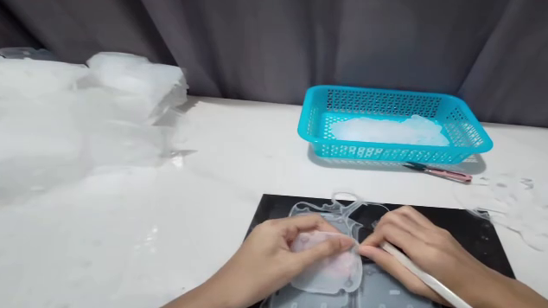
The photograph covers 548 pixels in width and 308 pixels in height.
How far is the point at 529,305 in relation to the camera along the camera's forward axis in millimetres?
174

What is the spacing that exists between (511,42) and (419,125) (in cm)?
20.9

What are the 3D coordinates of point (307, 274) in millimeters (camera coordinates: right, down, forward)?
(31, 150, 254)

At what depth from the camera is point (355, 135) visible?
1.476 feet

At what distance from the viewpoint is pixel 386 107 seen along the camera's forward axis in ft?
1.64

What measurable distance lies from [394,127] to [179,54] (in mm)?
380

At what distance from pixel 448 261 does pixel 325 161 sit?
0.25 m

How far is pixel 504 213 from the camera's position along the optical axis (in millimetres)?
291

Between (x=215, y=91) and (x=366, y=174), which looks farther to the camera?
(x=215, y=91)

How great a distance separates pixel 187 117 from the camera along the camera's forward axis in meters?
0.52

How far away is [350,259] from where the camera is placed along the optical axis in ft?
0.82

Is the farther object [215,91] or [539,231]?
[215,91]

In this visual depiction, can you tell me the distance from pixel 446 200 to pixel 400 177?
0.08m

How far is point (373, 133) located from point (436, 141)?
0.11 meters

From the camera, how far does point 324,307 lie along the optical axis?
23.7 centimetres

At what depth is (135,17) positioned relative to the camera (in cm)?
47.0

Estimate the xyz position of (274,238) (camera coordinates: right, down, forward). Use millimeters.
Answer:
(1, 98, 245)

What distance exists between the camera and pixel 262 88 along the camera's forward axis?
55.5cm

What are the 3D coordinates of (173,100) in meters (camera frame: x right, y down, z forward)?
(-0.156, -0.117, 0.531)

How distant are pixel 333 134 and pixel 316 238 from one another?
26.2cm
